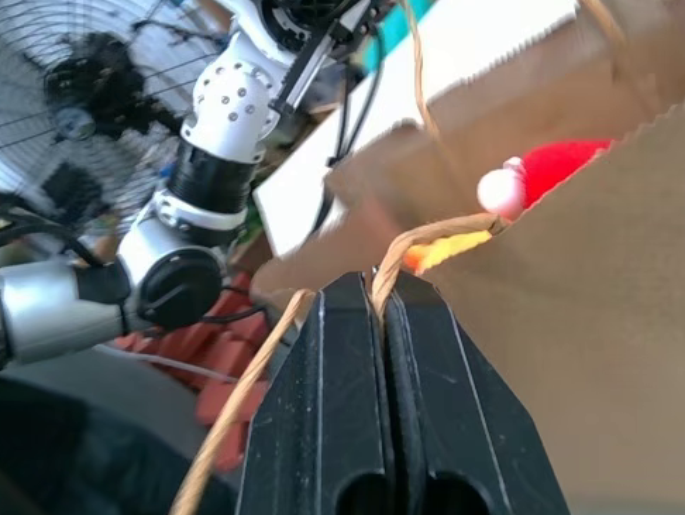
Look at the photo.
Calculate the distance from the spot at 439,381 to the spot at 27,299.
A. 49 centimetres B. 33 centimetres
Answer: B
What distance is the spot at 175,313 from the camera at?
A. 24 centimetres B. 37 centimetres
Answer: B
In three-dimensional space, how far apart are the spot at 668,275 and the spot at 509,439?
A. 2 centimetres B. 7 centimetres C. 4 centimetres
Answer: B
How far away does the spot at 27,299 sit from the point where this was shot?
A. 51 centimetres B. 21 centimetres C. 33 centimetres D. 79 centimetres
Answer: C
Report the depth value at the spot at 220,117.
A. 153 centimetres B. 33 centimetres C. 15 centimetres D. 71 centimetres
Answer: B
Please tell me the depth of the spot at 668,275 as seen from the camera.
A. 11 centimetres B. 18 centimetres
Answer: A
